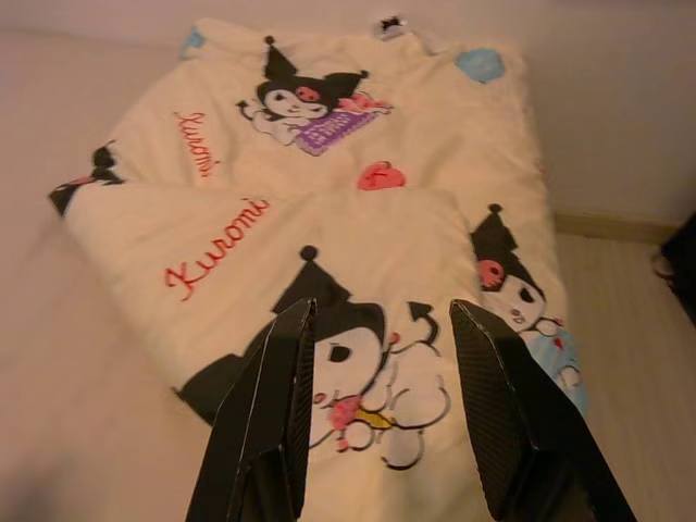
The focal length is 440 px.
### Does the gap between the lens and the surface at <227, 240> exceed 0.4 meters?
Yep.

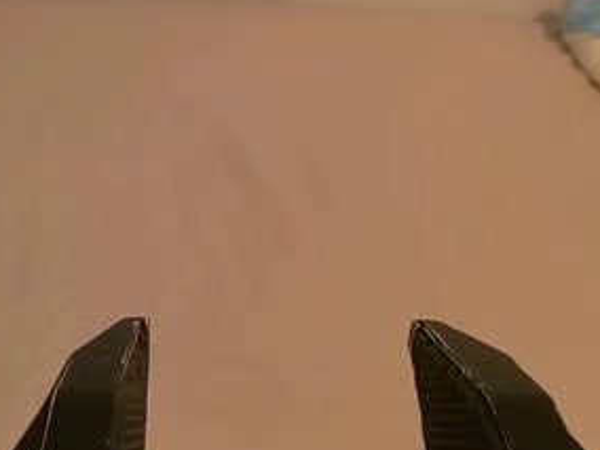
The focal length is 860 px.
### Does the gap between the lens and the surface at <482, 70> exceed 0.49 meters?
Yep.

